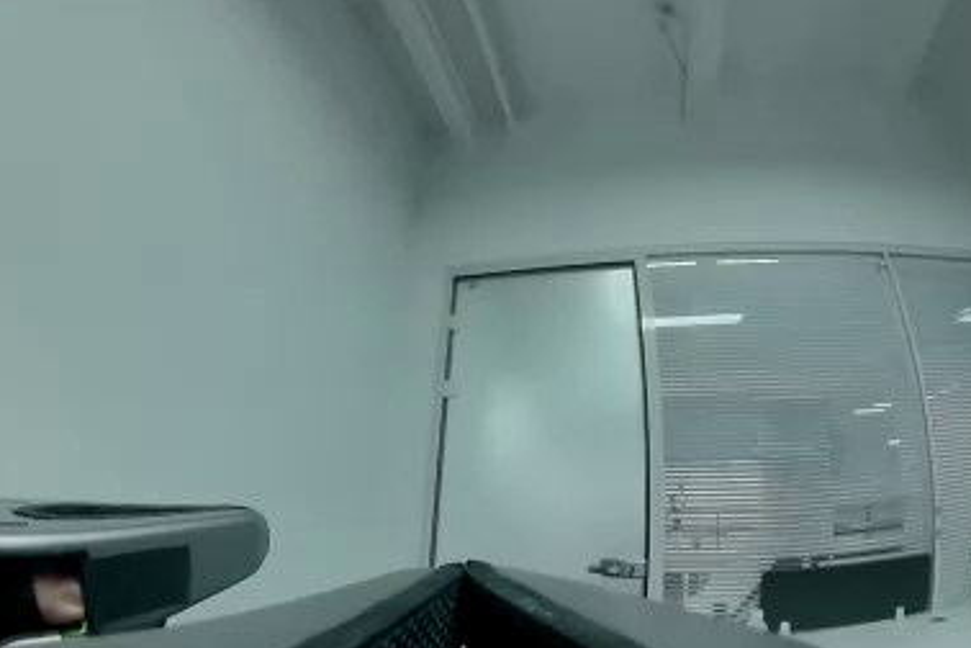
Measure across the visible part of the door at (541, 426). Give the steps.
Actual span: about 90.4 cm
Opposite edges: (440, 426), (646, 426)
Span in pixels = 646 - 440 = 206 px
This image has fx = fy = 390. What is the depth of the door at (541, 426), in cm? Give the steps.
Depth = focal length * actual span / span in pixels = 390 * 90.4 / 206 = 171.1 cm
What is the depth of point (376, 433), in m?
1.749
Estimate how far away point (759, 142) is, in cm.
165.0
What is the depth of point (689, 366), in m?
1.505
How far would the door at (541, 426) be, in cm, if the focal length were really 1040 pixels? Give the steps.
Depth = focal length * actual span / span in pixels = 1040 * 90.4 / 206 = 456.4 cm
